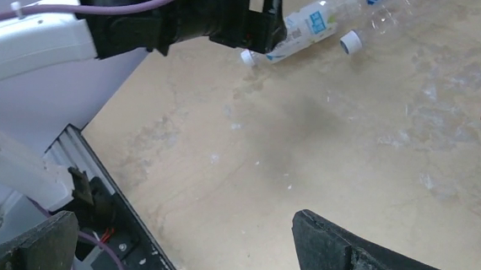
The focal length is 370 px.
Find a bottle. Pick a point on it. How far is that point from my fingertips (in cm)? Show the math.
Where the fingertips would meet: pixel (184, 216), depth: about 15.0 cm
Bottle: pixel (311, 24), depth: about 58.1 cm
Forward = object depth - fingertip depth = 58.1 - 15.0 = 43.1 cm
Right of the fingertips: about 20.0 cm
Down from the fingertips: about -26.1 cm
Straight-line distance = sqrt(forward^2 + right^2 + down^2) = sqrt(43.1^2 + 20.0^2 + (-26.1)^2) = 54.2 cm
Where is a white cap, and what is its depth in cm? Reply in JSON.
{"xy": [351, 43], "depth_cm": 54.7}
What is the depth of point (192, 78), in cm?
75.1
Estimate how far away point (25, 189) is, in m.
0.542
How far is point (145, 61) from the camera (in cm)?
84.5
